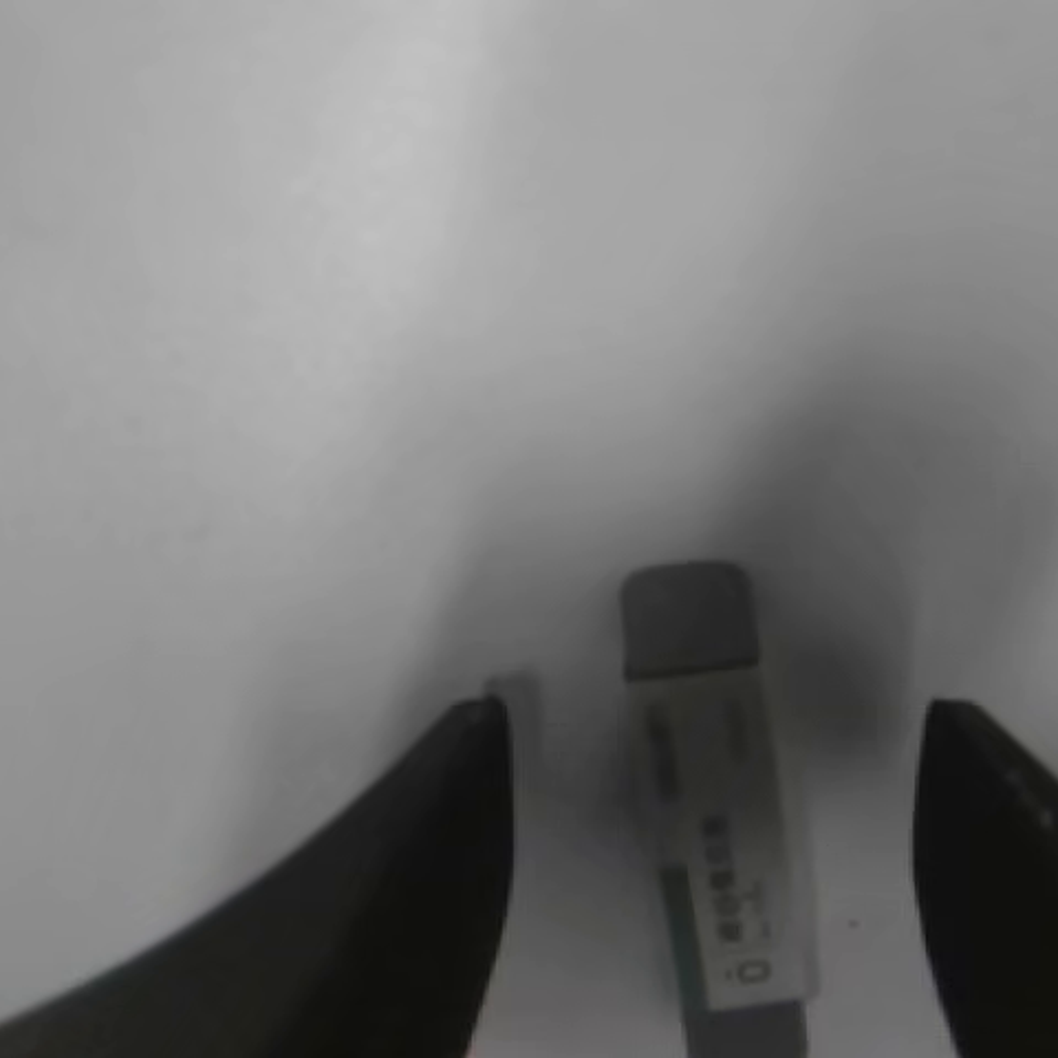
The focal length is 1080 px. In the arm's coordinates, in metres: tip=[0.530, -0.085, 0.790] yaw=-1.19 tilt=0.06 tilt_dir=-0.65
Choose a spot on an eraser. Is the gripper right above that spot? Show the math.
Eraser: pixel (715, 840)
Spot straight below the gripper: (713, 812)
Error right in the image ~ -0.001 m
Error up in the image ~ 0.004 m
Image right, in the arm's axes = (cos(yaw), sin(yaw)) = (cos(-1.19), sin(-1.19)) = (0.372, -0.928)
Image up, in the arm's axes = (-sin(yaw), cos(yaw)) = (0.928, 0.372)
Move = error right * image right + error up * image up = -0.001 * (0.372, -0.928) + 0.004 * (0.928, 0.372) = (0.003, 0.002) m
Target = tip + move = (0.530, -0.085) + (0.003, 0.002) = (0.533, -0.083) m
Distance to move = sqrt(0.003**2 + 0.002**2) = 0.004 m
Lined up (within 0.02 m)? 0.004 < 0.02, so yes
